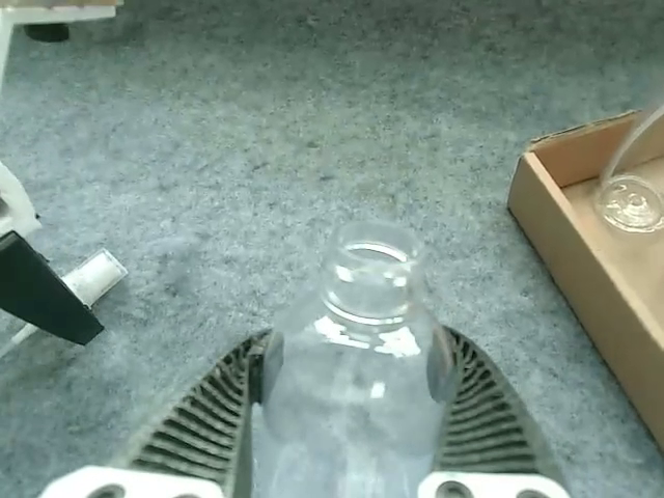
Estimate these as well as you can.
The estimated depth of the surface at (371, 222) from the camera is 25.1 cm.
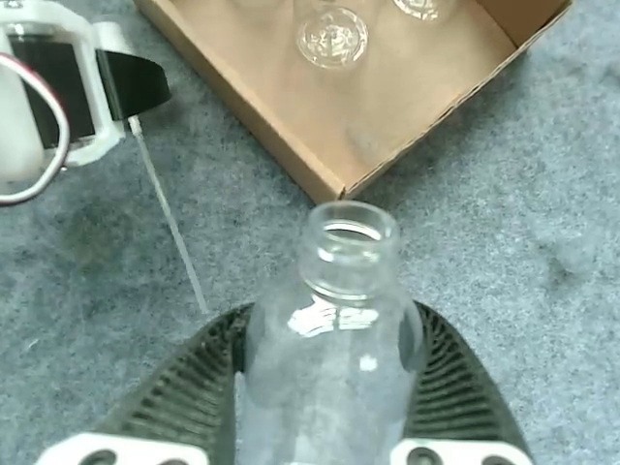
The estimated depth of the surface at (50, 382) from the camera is 19.2 cm.
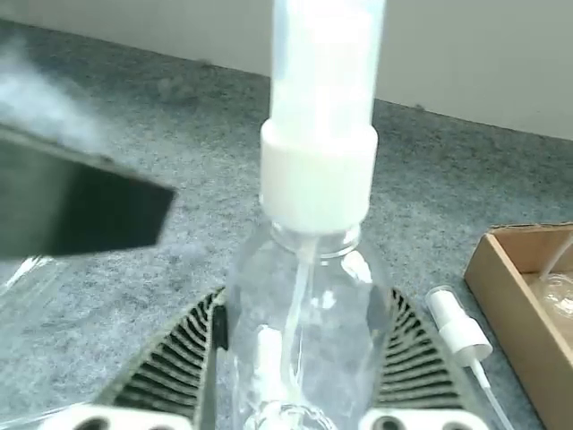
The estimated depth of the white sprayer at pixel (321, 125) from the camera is 6.7 cm.
